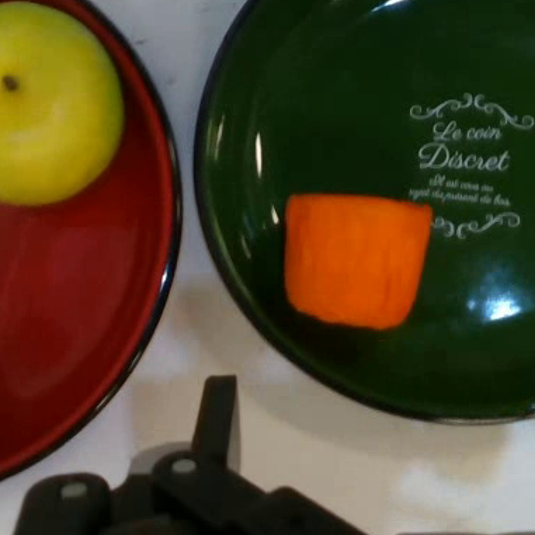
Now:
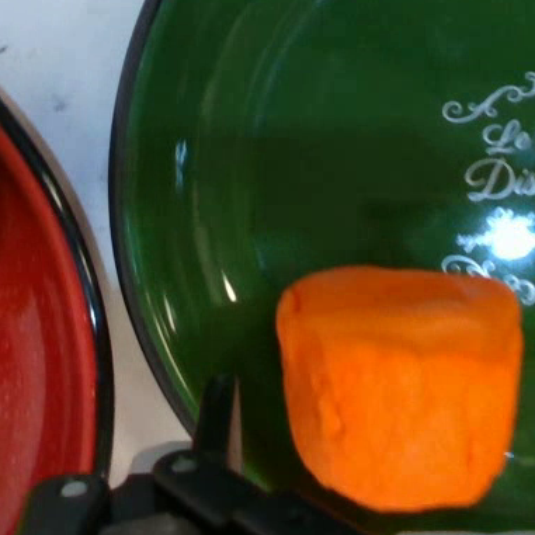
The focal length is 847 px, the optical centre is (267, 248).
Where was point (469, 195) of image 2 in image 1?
[420, 164]
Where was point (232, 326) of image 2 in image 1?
[258, 226]
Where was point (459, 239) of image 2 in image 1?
[410, 191]
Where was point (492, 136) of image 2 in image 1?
[438, 129]
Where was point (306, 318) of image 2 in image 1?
[303, 201]
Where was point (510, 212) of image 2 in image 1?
[443, 178]
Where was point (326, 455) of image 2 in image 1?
[302, 283]
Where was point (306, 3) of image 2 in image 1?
[332, 34]
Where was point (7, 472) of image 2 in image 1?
[101, 306]
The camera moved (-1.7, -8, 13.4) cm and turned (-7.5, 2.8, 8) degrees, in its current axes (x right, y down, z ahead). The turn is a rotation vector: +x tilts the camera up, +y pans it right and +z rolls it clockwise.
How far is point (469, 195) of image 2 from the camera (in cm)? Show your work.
Match in image 1: (420, 164)
Lens distortion: small
Without the rotation = (420, 164) rotated by (7.5, -2.8, -8) degrees = (360, 33)
Disparity in y = 33 - 195 = -162 px
Pixels from centre = 33 - 248 = -215 px
Depth = (focal length * move down - pixels from centre * move ahead) / disparity = (847 * (-8) - (-215) * 13.4) / (-162) = (-6776 - (-2881)) / (-162) = -3895 / (-162) = 24.0 cm
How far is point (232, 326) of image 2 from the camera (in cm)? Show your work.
Match in image 1: (258, 226)
Lens distortion: small
Without the rotation = (258, 226) rotated by (7.5, -2.8, -8) degrees = (205, 119)
Disparity in y = 119 - 326 = -207 px
Pixels from centre = 119 - 248 = -129 px
Depth = (focal length * move down - pixels from centre * move ahead) / disparity = (847 * (-8) - (-129) * 13.4) / (-207) = (-6776 - (-1728.6)) / (-207) = -5047.4 / (-207) = 24.4 cm
